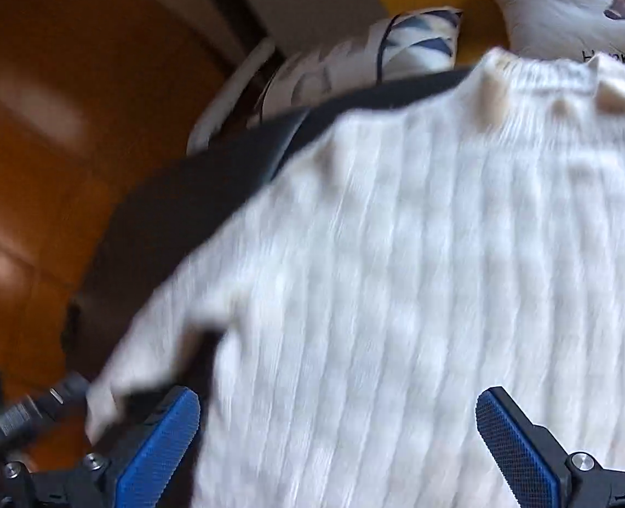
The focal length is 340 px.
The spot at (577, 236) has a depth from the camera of 12.9 cm.
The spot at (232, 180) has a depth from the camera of 43.9 cm.
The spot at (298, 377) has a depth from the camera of 18.6 cm.
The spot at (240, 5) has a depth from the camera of 81.4 cm.
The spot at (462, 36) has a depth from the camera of 57.4 cm.
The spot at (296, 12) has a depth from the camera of 74.5 cm.
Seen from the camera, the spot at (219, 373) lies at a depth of 22.7 cm.
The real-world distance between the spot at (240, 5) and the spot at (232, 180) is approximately 77.1 cm.
